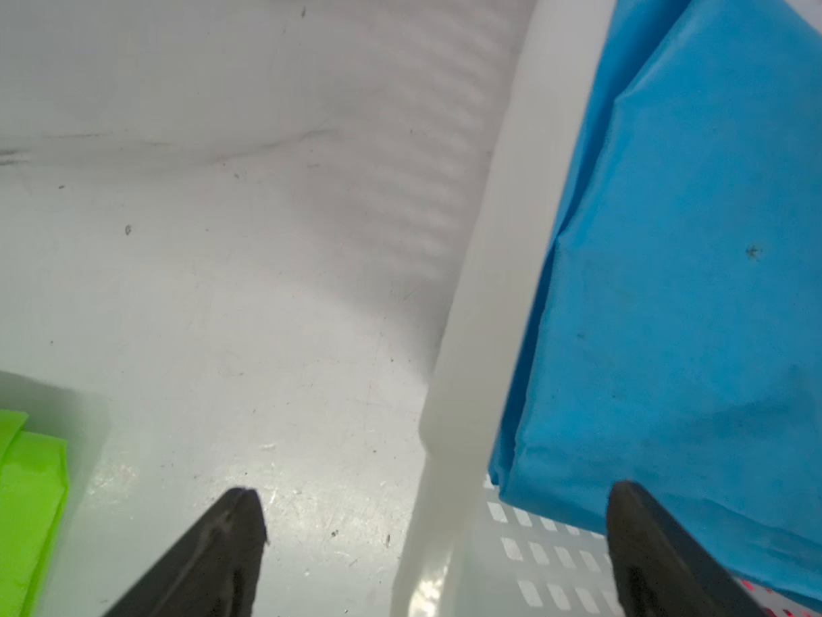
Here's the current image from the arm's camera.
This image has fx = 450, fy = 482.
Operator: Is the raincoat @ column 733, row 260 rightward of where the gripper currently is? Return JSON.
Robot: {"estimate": true}
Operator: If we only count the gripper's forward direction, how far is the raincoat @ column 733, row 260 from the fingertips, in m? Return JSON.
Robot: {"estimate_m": 0.113}
